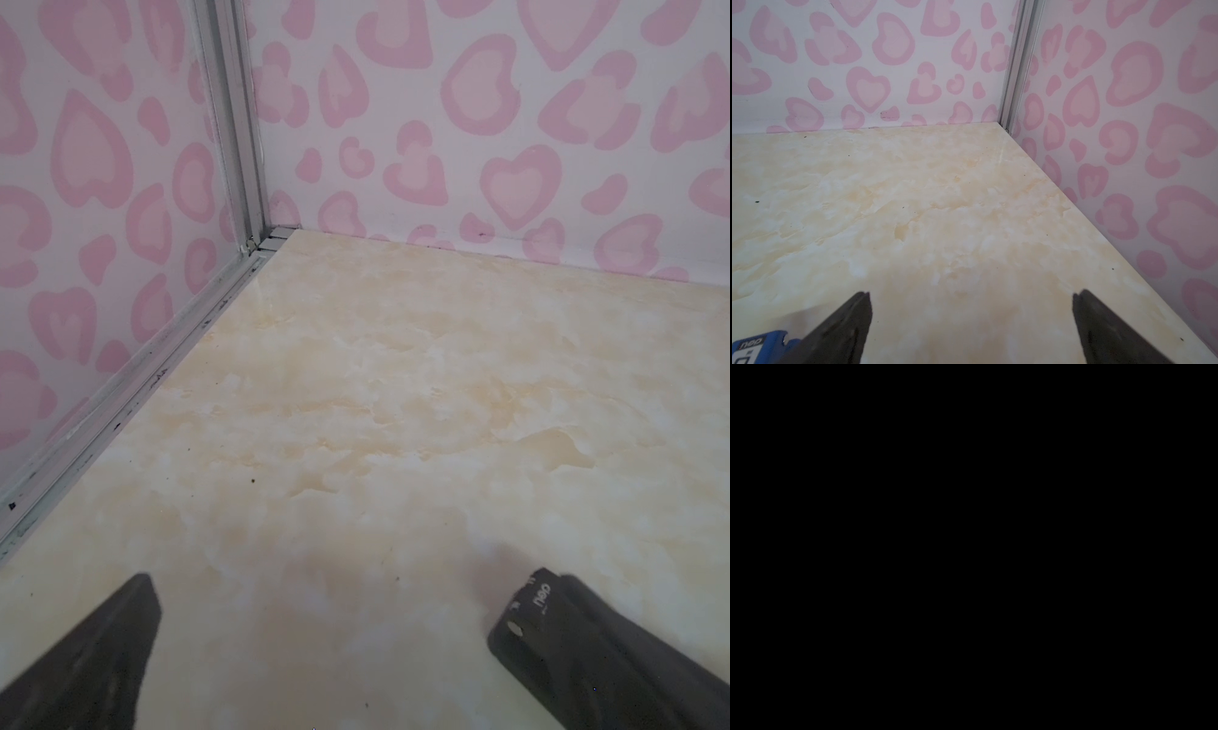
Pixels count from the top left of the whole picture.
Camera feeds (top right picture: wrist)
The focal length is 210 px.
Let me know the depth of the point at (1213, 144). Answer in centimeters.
21.8
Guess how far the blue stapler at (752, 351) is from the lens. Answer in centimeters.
11.9
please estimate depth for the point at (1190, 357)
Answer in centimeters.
17.9
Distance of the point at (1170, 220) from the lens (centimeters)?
25.8
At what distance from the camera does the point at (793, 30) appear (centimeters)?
30.8
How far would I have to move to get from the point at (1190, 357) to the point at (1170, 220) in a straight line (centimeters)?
13.6
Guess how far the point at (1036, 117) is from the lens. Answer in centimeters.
44.7
